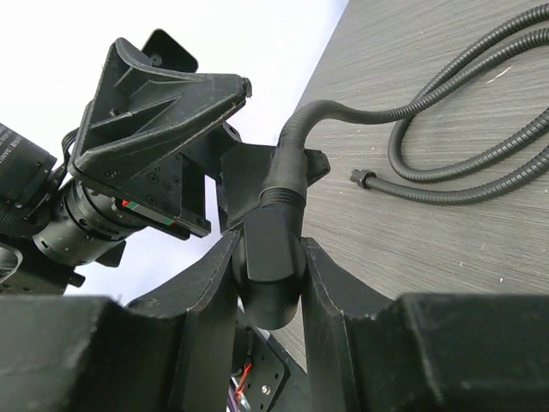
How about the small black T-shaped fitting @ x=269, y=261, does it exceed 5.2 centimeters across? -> No.
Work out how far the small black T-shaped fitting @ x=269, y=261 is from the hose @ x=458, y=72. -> Approximately 38.3 centimeters.
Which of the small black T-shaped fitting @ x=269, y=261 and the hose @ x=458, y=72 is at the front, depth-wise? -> The small black T-shaped fitting is the nearer one.
